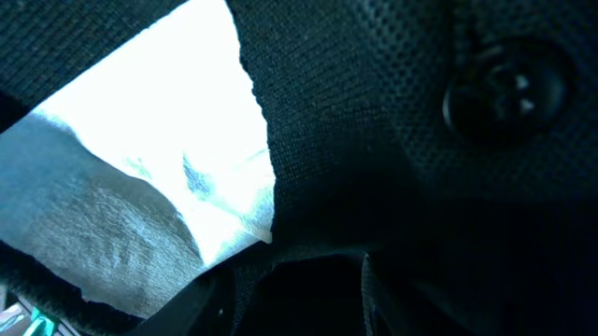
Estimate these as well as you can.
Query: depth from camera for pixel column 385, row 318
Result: I'd say 7.2 cm.
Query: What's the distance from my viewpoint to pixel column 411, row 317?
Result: I'd say 5.8 cm.
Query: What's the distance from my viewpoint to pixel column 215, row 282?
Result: The camera is 7.4 cm from pixel column 215, row 282.
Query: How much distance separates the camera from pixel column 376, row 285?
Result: Approximately 7.8 cm.
